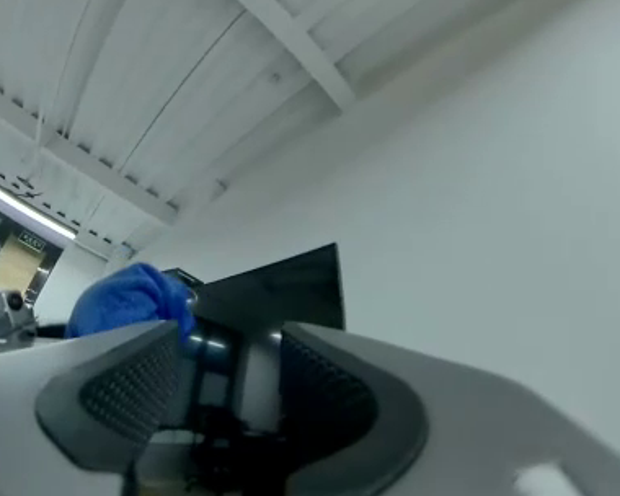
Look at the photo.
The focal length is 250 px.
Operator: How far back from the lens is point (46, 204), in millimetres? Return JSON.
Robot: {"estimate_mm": 1869}
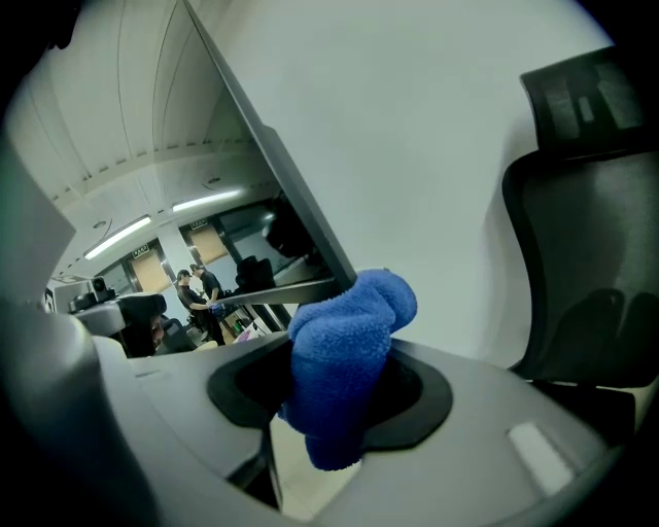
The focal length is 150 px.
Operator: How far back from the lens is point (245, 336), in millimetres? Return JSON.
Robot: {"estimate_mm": 1415}
